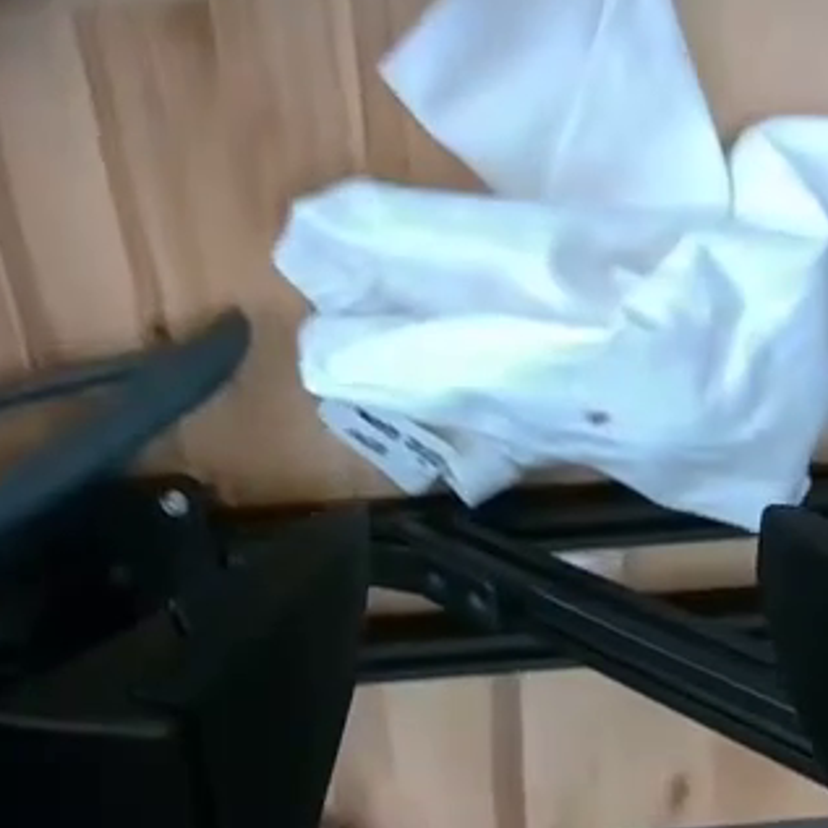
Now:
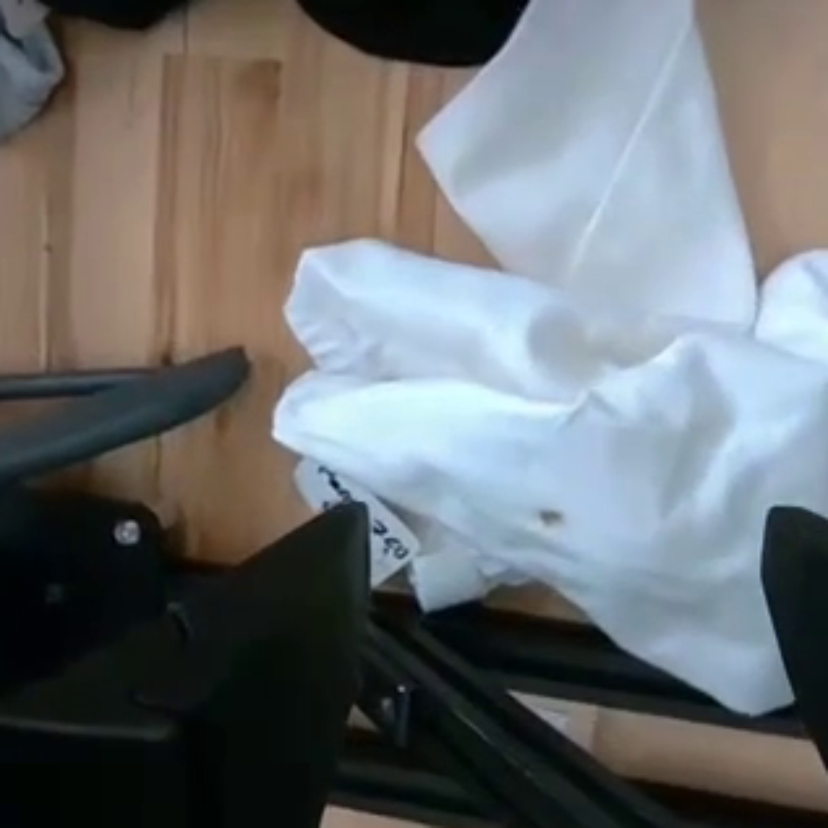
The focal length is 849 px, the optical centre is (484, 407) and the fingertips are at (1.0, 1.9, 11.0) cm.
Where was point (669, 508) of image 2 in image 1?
[703, 393]
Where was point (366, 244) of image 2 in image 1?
[355, 186]
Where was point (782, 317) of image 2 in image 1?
[759, 194]
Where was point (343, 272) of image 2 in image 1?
[341, 222]
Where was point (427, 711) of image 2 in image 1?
[514, 599]
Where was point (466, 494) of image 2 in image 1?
[510, 411]
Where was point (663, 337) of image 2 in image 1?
[664, 236]
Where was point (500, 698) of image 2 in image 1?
[554, 565]
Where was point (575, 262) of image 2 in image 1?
[557, 169]
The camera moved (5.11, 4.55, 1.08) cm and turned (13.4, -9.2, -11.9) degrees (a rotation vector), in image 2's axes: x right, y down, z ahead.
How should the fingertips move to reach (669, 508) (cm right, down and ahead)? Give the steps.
Same point in image 1: (703, 393)
Lens distortion: small
Without the rotation = (703, 393) rotated by (-13.4, 9.2, 11.9) degrees = (841, 664)
Parallax in x = 841 − 669 = 172 px
Pixels from centre = 841 − 484 = 357 px
Depth = (focal length × move right − pixels from centre × move ahead) ÷ parallax = (849 × 5.11 − 357 × 1.08) ÷ 172 = (4338.39 − 385.56) ÷ 172 = 3952.83 ÷ 172 = 23.0 cm
Right of the camera = (x − centre x) × depth ÷ focal length = (669 − 484) × 23.0 ÷ 849 = 5.0 cm
Down from the camera = (y − centre y) × depth ÷ focal length = (508 − 407) × 23.0 ÷ 849 = 2.7 cm
Offset = (right, down, depth) − fingertips = (5.0, 2.7, 23.0) − (1.0, 1.9, 11.0) = (4.0, 0.8, 12.0) cm
Between the fingers? no
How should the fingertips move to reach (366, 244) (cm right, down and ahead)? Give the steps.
Same point in image 1: (355, 186)
Lens distortion: small
Without the rotation = (355, 186) rotated by (-13.4, 9.2, 11.9) degrees = (520, 382)
Parallax in x = 520 − 366 = 154 px
Pixels from centre = 520 − 484 = 36 px
Depth = (focal length × move right − pixels from centre × move ahead) ÷ parallax = (849 × 5.11 − 36 × 1.08) ÷ 154 = (4338.39 − 38.88) ÷ 154 = 4299.51 ÷ 154 = 27.9 cm
Right of the camera = (x − centre x) × depth ÷ focal length = (366 − 484) × 27.9 ÷ 849 = -3.9 cm
Down from the camera = (y − centre y) × depth ÷ focal length = (244 − 407) × 27.9 ÷ 849 = -5.4 cm
Offset = (right, down, depth) − fingertips = (-3.9, -5.4, 27.9) − (1.0, 1.9, 11.0) = (-4.9, -7.3, 16.9) cm
Between the fingers? no
